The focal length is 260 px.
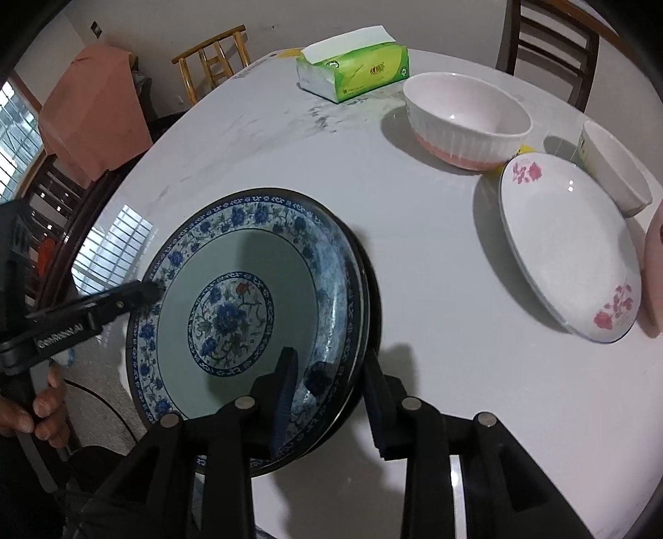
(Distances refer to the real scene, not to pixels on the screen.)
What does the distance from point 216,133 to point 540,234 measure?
41.3 centimetres

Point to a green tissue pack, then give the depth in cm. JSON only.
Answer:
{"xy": [356, 73], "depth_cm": 22.4}

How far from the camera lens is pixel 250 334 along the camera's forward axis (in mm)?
156

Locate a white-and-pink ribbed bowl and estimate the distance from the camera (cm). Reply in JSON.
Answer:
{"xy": [466, 120], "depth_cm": 19.3}

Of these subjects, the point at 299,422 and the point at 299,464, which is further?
the point at 299,464

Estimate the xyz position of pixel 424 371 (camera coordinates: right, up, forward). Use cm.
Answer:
(6.0, -5.2, 14.3)

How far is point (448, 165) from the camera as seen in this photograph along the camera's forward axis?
0.19 m

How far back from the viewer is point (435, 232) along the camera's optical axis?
173mm

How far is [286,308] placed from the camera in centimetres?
15.3

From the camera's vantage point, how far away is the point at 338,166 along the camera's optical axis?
217 millimetres

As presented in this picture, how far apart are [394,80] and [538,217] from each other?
10.46 inches

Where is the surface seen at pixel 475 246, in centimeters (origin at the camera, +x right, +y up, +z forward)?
(10.9, 3.0, 16.3)

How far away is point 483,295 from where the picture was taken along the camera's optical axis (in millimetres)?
150

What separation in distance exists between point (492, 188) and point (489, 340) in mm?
132

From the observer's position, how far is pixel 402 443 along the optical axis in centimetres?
6.3

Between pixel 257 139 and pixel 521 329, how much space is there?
1.074 ft

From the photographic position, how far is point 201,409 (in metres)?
0.14

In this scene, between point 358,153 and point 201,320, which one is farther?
point 358,153

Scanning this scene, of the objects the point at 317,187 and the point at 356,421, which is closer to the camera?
the point at 356,421
